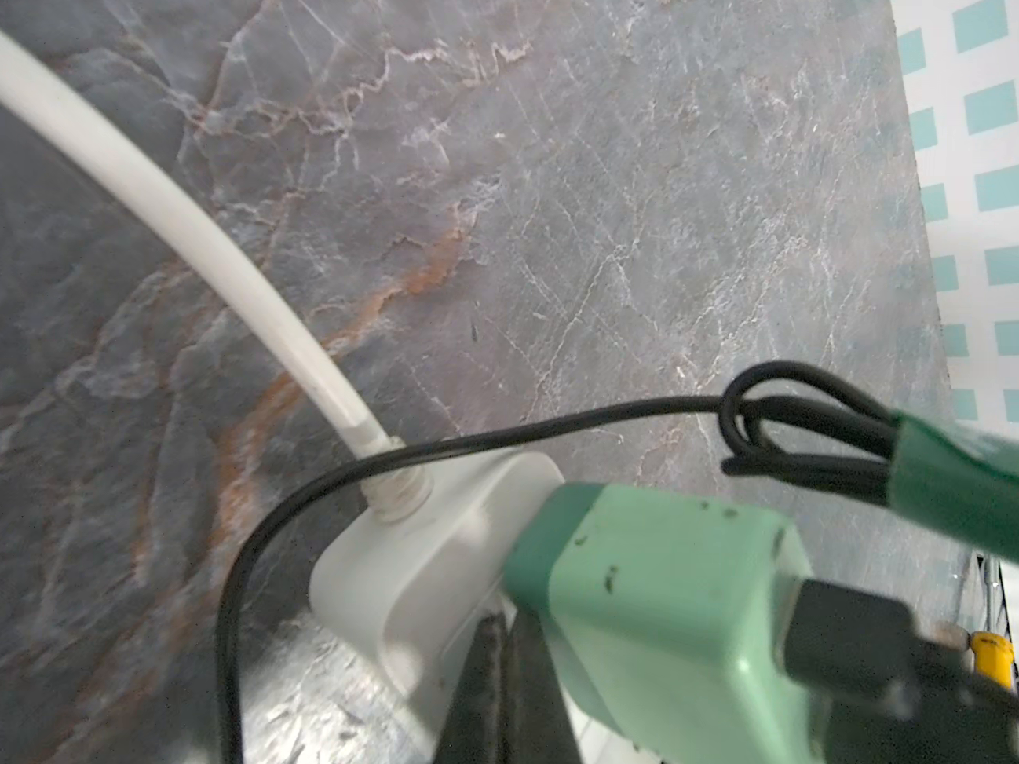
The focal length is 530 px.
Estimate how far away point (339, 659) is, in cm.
10.9
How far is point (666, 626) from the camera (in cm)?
7.2
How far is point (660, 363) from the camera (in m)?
0.183
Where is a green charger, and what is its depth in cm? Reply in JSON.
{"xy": [659, 581], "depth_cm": 7.6}
